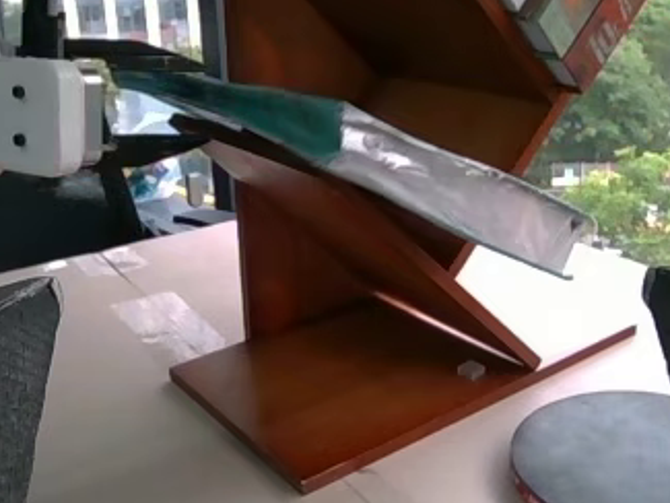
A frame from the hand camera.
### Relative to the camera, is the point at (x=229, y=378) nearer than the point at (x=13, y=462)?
no

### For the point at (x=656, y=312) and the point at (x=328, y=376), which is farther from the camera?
the point at (x=328, y=376)

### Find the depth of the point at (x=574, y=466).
449 mm

